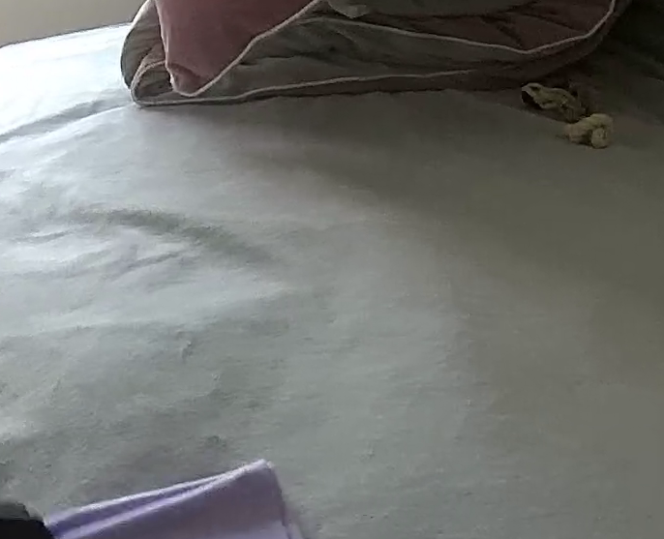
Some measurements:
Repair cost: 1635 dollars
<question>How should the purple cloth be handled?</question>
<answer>Grip it gently by a folded edge and keep the layers together so it doesn't come undone.</answer>
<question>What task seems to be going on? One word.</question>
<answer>Folding</answer>
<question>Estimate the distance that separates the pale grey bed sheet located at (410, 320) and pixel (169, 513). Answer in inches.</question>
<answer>4.8 inches</answer>
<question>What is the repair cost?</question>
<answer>1635 dollars</answer>
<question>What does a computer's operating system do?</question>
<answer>It manages the computer's hardware and lets other programs run.</answer>
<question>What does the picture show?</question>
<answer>A pale grey sheet on a bed, with pink and grey bedding at the top, a knotted yellowish object near it, and a folded lilac cloth at the bottom edge.</answer>
